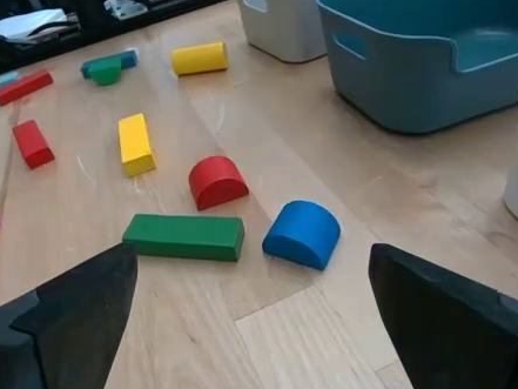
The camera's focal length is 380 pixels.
sideways move needed to align with the green bar at (187, 236)? I need to move sideways to line up with the green bar at (187, 236), and the move is 2.8 cm to the left.
Can you confirm the red block at (216, 181) lies to the right of the end effector? True or false? false
How much does the wrist need to advance for the fingertips to be even with the red block at (216, 181)? Along the tool axis, the red block at (216, 181) sits beyond the tool tip by 14.3 cm.
how far is the blue half-round block at (302, 236) away from the gripper tips The separation between the fingertips and the blue half-round block at (302, 236) measures 10.0 cm.
